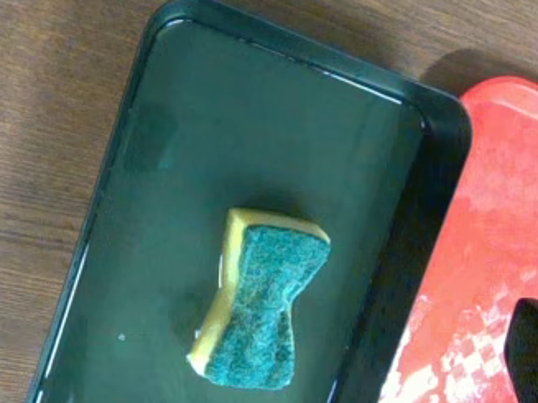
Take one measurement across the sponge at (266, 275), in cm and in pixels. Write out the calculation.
Real size ~ 9.6 cm
Endpoints: (234, 386), (284, 216)
Size in pixels = sqrt((284 - 234)**2 + (386 - 216)**2) = 177 px
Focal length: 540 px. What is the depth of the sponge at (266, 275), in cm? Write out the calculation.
Depth = focal length * real size / size in pixels = 540 * 9.6 / 177 = 29.3 cm
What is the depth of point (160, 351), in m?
0.30
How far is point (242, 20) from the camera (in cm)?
27.3
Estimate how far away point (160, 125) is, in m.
0.29
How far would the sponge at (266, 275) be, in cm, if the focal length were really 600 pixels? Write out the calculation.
Depth = focal length * real size / size in pixels = 600 * 9.6 / 177 = 32.5 cm
